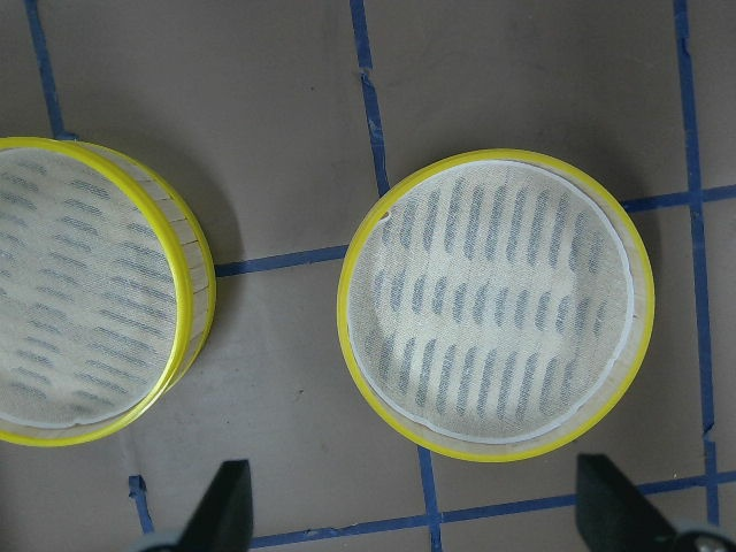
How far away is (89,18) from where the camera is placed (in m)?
0.401

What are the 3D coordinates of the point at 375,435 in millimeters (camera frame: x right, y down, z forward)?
(4, 133, 447)

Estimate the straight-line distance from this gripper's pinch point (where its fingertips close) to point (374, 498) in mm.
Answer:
324

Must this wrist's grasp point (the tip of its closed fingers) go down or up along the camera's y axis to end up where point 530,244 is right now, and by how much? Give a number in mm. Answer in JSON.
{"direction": "up", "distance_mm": 81}

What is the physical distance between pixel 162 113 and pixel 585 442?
0.431 metres

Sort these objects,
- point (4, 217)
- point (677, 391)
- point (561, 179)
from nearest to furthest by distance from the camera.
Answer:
point (561, 179) < point (4, 217) < point (677, 391)

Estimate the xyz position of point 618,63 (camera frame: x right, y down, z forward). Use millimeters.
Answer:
(186, -159, 400)

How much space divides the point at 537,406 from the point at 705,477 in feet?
0.561

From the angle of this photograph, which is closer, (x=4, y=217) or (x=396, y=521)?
(x=4, y=217)

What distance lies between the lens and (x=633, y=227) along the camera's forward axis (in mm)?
359

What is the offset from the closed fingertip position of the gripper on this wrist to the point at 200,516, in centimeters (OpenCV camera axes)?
(-4.9, -0.5, -4.4)

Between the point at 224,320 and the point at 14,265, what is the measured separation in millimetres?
161

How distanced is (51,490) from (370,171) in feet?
1.266

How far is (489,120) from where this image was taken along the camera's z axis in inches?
16.06

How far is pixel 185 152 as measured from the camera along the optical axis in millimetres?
414

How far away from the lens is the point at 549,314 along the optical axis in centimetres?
40.5

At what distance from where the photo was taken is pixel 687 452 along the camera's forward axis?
1.461ft

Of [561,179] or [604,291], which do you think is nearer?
[561,179]

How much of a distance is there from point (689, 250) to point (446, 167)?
217 millimetres

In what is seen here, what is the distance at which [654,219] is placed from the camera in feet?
1.367

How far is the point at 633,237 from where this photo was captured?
36.0 cm

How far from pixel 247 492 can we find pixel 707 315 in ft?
1.368

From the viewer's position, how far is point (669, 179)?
0.412 meters

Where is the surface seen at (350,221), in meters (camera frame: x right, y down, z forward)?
(-0.016, -0.043, 0.421)

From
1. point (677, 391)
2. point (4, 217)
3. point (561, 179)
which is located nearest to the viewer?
point (561, 179)

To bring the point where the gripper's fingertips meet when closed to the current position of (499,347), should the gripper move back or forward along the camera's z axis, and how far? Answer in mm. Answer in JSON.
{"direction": "forward", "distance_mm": 250}
